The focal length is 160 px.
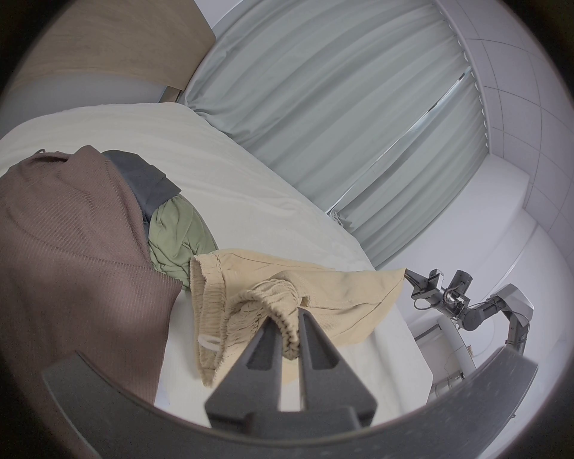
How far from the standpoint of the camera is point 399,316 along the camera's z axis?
0.828 meters

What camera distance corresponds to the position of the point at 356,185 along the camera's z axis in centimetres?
126.4

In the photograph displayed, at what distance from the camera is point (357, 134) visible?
3.209 ft

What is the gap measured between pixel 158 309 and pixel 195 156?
445 millimetres

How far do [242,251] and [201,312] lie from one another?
4.70 inches

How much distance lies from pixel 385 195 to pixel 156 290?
5.442ft

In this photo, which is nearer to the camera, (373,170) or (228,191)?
(228,191)

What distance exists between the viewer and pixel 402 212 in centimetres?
150.6

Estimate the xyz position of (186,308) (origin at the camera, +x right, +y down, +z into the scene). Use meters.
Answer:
(-0.122, 0.096, 0.155)

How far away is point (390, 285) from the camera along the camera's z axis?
0.278 meters

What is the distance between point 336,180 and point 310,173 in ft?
0.799

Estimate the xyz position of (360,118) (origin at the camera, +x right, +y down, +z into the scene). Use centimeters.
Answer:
(52.7, -80.2, 90.5)

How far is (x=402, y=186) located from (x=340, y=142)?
0.805 metres

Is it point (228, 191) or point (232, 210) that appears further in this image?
point (228, 191)

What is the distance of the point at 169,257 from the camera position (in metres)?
0.155

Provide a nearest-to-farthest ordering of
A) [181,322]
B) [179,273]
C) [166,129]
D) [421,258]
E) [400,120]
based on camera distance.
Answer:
[181,322]
[179,273]
[166,129]
[400,120]
[421,258]

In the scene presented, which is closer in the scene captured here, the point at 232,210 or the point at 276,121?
the point at 232,210

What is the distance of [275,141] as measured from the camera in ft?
3.220

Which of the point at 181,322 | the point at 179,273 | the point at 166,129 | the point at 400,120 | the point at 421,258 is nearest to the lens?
the point at 181,322

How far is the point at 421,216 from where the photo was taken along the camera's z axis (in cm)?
152.1

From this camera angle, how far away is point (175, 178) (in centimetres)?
27.8

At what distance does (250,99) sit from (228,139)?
296mm

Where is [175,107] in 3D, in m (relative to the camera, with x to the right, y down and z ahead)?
(-0.580, -0.639, 0.567)
